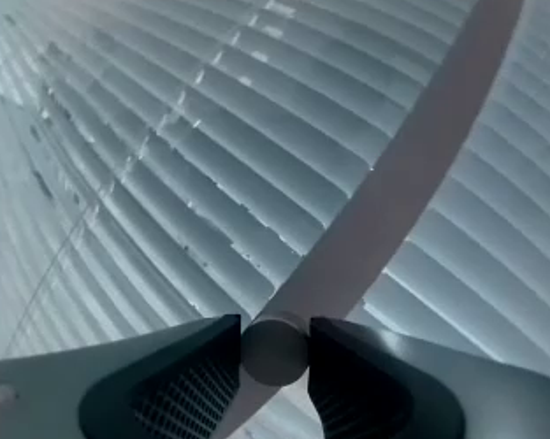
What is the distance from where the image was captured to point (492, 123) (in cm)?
14.2

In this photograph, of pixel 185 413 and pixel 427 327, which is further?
pixel 427 327

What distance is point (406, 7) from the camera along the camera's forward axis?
0.16m

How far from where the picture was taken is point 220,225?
0.571ft

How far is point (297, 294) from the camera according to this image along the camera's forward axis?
0.12m

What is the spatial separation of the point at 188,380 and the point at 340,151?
0.14 meters

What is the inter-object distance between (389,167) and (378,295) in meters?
0.07

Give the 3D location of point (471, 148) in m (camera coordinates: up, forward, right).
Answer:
(0.044, 0.144, 0.128)

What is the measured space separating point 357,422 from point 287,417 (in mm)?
88

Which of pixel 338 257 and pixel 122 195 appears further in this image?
pixel 122 195

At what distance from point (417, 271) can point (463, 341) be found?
5.6 cm

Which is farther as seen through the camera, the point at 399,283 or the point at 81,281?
the point at 81,281

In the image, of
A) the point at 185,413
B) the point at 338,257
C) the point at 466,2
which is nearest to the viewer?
the point at 185,413

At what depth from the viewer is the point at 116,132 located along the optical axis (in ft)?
0.67

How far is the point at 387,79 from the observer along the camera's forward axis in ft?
0.53

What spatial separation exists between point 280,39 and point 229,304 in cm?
19.9

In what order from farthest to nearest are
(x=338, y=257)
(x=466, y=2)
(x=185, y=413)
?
(x=466, y=2), (x=338, y=257), (x=185, y=413)

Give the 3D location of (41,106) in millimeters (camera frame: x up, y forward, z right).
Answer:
(122, 230, -269)

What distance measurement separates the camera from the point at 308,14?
0.590 feet

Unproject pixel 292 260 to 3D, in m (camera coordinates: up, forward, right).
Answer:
(-0.025, 0.161, 0.011)

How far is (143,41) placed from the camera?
0.21 metres

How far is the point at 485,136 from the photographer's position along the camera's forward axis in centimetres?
14.3

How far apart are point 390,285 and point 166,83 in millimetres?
228
